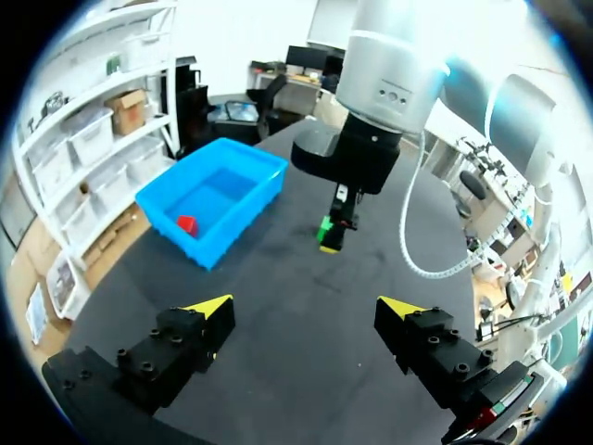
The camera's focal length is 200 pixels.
> The box at (243, 209) — depth?
261 millimetres.
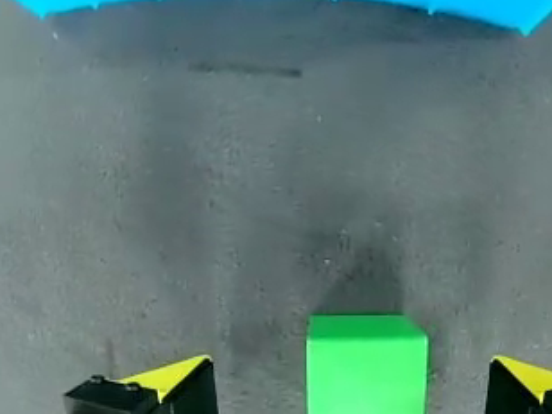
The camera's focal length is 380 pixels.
> The green cube at (364, 377) — depth?
78 millimetres.
